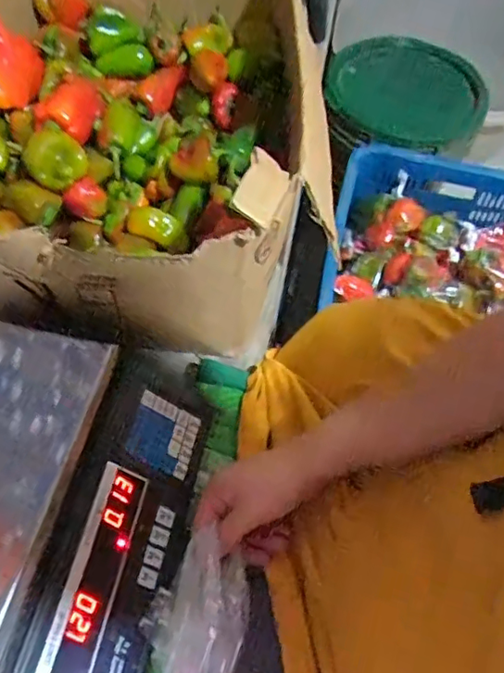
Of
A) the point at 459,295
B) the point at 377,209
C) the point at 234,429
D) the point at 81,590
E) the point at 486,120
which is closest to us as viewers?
the point at 81,590

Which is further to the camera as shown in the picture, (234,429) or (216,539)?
(234,429)

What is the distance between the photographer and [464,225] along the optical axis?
990mm

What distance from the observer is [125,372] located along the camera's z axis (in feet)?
1.52

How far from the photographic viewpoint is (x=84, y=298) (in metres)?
0.48

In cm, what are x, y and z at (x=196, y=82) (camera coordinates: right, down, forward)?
(-7.1, -32.6, 72.3)

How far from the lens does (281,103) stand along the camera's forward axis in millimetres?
924

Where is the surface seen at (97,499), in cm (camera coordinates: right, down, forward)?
(-11.8, 12.4, 42.5)

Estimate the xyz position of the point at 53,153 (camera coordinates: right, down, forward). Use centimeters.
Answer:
(-20.5, -18.9, 57.5)

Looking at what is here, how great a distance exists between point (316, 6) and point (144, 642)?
3.074 ft

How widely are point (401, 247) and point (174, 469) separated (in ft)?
2.17

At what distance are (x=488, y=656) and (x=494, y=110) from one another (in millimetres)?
1136

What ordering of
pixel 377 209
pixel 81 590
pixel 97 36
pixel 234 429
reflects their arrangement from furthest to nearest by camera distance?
1. pixel 377 209
2. pixel 97 36
3. pixel 234 429
4. pixel 81 590

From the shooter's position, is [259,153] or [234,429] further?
[234,429]

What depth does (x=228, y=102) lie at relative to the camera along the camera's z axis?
75.5 centimetres

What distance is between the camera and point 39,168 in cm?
58.2

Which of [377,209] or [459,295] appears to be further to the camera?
[377,209]

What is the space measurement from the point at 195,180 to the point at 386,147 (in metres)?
0.48

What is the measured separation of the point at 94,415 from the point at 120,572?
4.69 inches

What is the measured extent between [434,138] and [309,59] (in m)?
0.58

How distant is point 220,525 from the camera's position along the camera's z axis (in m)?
0.46

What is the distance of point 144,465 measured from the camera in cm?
45.8

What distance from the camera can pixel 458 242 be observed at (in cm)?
97.8
